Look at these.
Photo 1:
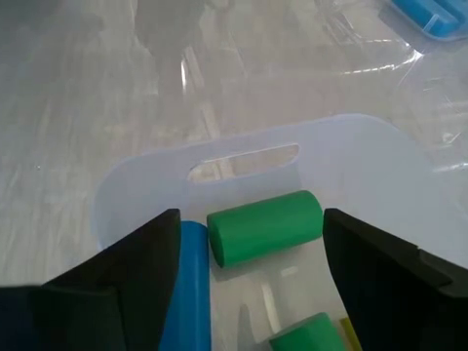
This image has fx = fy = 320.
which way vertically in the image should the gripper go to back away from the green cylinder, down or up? up
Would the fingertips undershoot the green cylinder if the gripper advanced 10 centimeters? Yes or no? no
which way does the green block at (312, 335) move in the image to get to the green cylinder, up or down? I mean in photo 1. up
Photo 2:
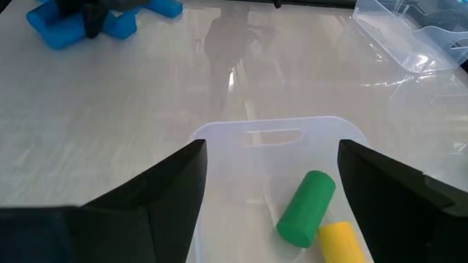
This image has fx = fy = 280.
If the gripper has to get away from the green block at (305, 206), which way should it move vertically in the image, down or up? up
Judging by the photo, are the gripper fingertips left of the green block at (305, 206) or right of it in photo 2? left
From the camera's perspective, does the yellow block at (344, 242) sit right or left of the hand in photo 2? right
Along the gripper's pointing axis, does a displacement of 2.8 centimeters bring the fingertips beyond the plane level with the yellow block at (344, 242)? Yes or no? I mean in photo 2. no
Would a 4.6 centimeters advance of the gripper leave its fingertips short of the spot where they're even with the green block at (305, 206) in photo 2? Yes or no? yes
